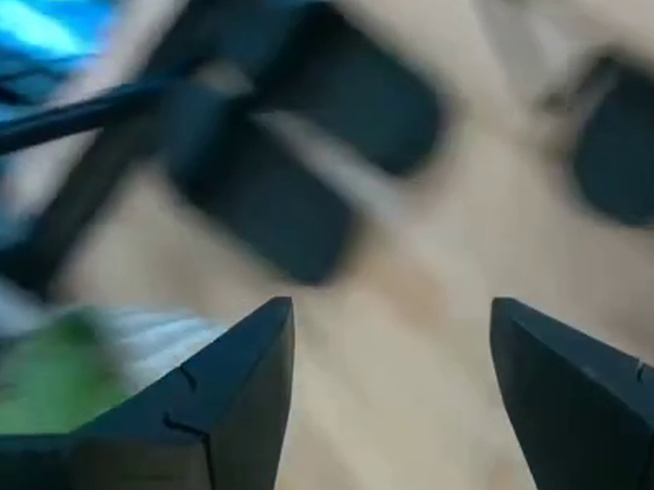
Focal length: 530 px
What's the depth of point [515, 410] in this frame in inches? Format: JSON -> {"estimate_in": 3.7}
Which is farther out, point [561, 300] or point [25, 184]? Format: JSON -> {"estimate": "point [25, 184]"}
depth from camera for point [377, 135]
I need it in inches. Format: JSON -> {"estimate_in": 14.4}
